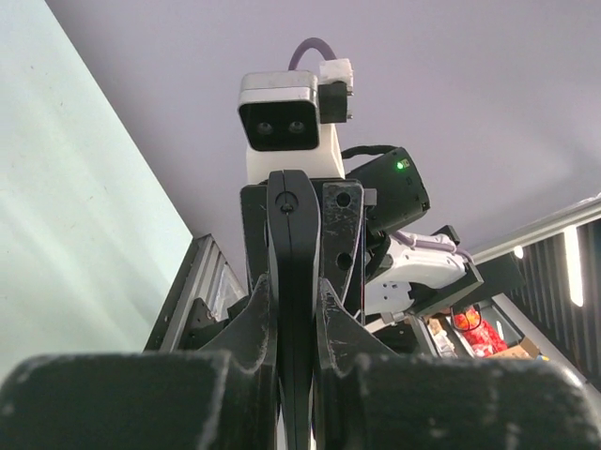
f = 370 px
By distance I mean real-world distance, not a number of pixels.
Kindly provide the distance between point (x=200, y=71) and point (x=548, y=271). Taking depth into account, point (x=200, y=71) and point (x=548, y=271) are 407.8 centimetres apart.
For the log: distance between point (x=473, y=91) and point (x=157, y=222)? The vector from point (x=473, y=91) to point (x=157, y=222) has a length of 63.5 centimetres.
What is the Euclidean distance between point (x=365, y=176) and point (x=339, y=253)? A straight line from point (x=365, y=176) to point (x=339, y=253) would be 10.7 centimetres long.
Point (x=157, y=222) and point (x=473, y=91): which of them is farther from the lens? As for point (x=157, y=222) and point (x=473, y=91), the farther away is point (x=473, y=91).
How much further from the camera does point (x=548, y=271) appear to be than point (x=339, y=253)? Depth-wise, point (x=548, y=271) exceeds point (x=339, y=253) by 346.7 centimetres.
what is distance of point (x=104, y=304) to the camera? From the viewpoint of this photo, point (x=104, y=304) is 41.3 centimetres away.
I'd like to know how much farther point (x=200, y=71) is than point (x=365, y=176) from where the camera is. Relative to the camera, point (x=200, y=71) is deeper than point (x=365, y=176) by 37.0 centimetres.
